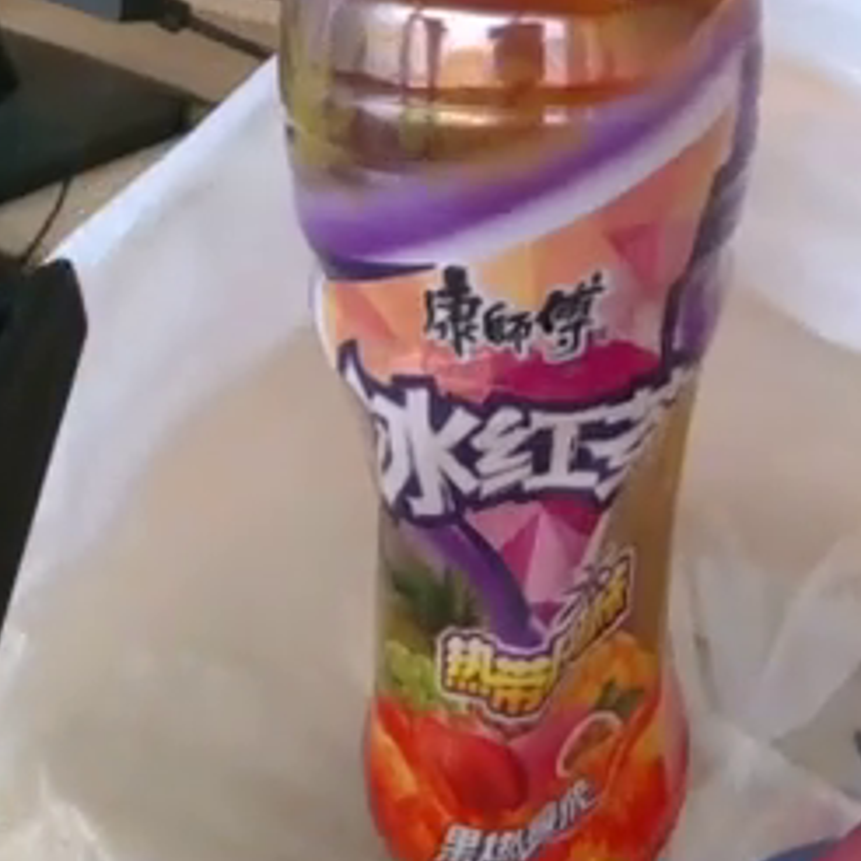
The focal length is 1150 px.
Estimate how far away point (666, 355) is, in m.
0.150
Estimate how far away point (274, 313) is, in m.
0.213
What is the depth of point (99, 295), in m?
0.184
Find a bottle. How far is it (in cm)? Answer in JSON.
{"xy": [519, 5], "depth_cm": 12.5}
